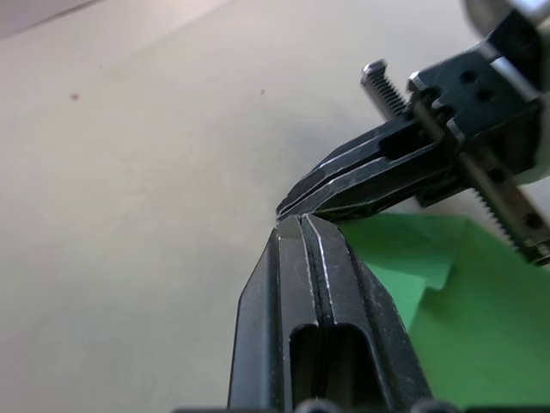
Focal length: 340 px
Quick one: point 248,177 nearer the lens than point 525,232? Answer: no
Estimate how far from the lens point 223,165 is. Answer: 14.7 cm
Could you work out the distance between point 248,177 and point 425,148? Answer: 7.1 cm
Can you tell me which is farther away, point 386,211 or point 425,148? Answer: point 386,211
What is the distance between point 138,177 and point 386,211, measured point to point? Answer: 10.5 cm
If I drew a straight line from point 342,354 to point 525,232, how long would it be? Answer: 8.7 cm
